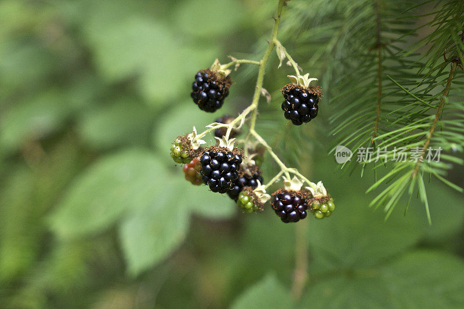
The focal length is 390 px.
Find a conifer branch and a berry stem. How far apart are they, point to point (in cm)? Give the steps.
Conifer branch: at (437, 117), depth ≈ 14.8 cm
Berry stem: at (271, 152), depth ≈ 17.8 cm
Gap across the image ≈ 6.2 cm
Depth gap = 17.8 - 14.8 = 3.0 cm
Straight-line distance = sqrt(gap across the image^2 + depth gap^2) = sqrt(6.2^2 + 3.0^2) = 6.9 cm
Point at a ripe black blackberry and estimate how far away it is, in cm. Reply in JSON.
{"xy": [220, 167], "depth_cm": 16.2}
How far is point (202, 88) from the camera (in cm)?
18.8
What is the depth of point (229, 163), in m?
0.16
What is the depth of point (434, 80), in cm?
16.1
